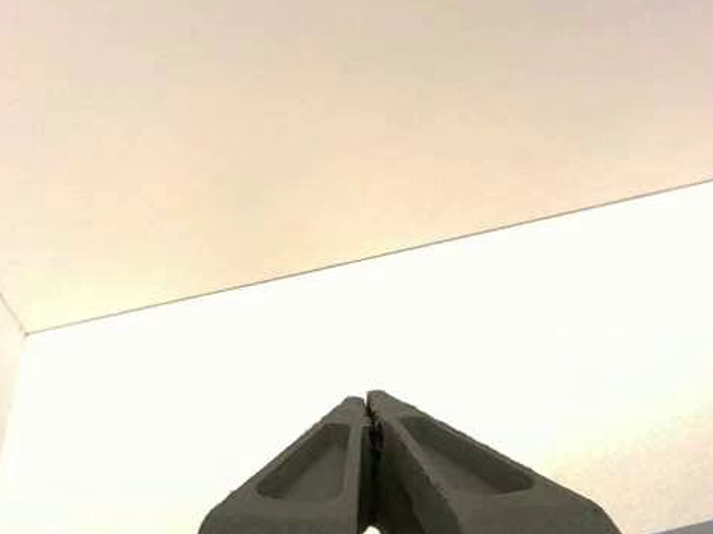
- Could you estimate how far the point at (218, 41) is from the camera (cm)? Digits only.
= 48.9
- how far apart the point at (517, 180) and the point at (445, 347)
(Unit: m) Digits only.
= 0.175
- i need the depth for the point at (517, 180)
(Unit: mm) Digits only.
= 609
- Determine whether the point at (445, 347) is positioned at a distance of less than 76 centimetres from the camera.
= Yes
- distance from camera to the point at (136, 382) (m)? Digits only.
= 0.552
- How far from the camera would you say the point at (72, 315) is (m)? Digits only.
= 0.611
